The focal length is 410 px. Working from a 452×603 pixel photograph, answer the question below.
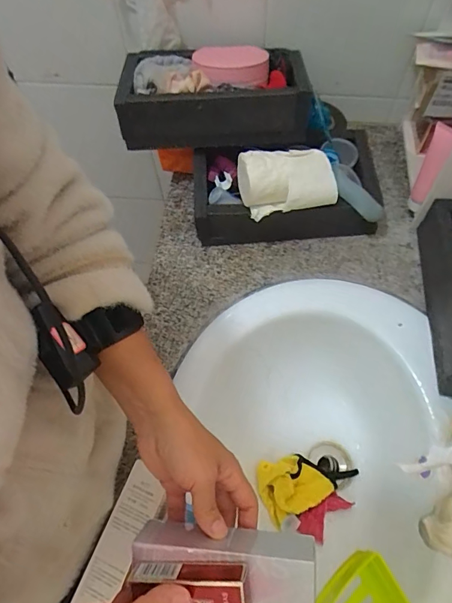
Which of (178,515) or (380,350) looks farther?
(380,350)

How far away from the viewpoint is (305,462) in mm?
644

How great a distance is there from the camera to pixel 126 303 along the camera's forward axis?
0.355 meters

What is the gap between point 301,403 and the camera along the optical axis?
0.658 metres

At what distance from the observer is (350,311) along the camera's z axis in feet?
2.021

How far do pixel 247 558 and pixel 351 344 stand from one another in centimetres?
36.5

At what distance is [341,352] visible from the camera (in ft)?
2.036

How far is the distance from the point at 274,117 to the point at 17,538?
588 millimetres

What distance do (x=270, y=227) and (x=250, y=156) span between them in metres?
0.107

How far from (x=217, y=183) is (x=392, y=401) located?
421 millimetres

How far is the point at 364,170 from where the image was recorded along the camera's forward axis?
2.198 feet

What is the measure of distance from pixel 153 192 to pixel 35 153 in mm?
741

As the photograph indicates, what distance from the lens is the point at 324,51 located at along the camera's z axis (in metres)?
0.871

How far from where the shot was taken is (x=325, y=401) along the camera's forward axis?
0.649 meters

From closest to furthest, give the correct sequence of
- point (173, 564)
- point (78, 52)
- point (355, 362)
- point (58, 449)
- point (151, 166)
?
point (173, 564) < point (58, 449) < point (355, 362) < point (78, 52) < point (151, 166)

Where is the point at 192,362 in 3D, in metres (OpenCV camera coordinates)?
(-0.050, 0.092, 0.619)

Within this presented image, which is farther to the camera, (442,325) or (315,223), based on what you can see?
(315,223)

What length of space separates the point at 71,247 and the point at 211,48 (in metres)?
0.474

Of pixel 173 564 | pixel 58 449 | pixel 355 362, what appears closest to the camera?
pixel 173 564

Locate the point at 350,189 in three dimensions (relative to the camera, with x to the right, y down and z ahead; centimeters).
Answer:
(18.4, -16.6, 61.0)

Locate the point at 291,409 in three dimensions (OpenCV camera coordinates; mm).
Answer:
(105, 173, 661)

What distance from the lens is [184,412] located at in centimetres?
35.6

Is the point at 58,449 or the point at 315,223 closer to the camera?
the point at 58,449
